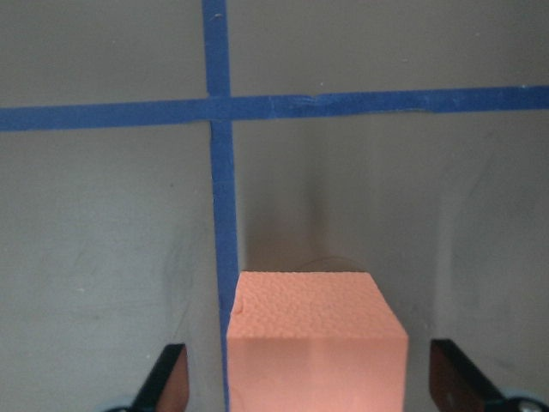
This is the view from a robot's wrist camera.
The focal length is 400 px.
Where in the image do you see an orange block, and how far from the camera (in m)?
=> column 312, row 342, 0.13 m
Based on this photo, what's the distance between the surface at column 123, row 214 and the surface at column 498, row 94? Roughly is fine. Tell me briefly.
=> 0.17 m
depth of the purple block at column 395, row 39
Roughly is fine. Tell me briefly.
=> This photo doesn't show any purple block.
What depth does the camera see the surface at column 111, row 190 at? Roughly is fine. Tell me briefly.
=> Approximately 0.18 m.
